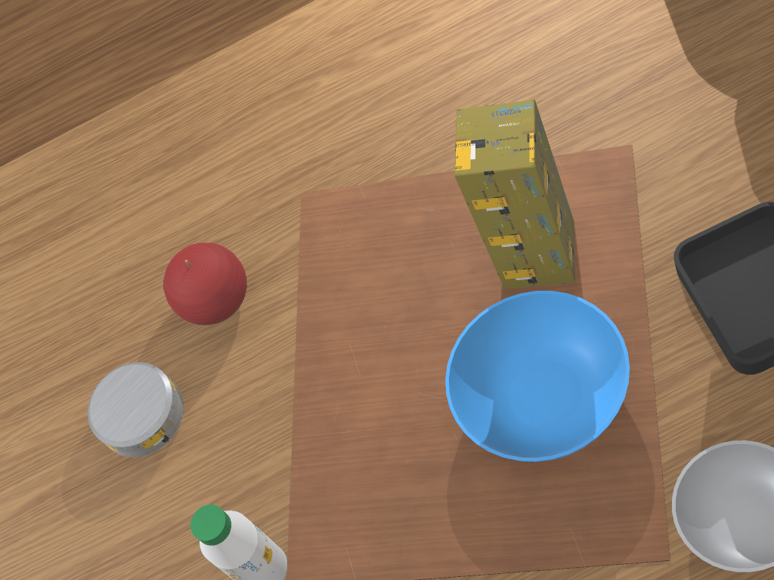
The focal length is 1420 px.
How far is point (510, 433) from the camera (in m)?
1.219
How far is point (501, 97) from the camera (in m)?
1.397
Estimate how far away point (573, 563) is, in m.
1.161
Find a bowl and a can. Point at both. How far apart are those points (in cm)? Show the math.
Bowl: pixel (537, 376), depth ~ 124.2 cm
Can: pixel (135, 409), depth ~ 130.5 cm
Gap in the image plane ~ 36.5 cm
Depth gap = 130.5 - 124.2 = 6.3 cm
Straight-line distance = sqrt(gap in the image plane**2 + depth gap**2) = sqrt(36.5**2 + 6.3**2) = 37.0 cm
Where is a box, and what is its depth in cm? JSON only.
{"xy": [515, 193], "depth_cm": 114.6}
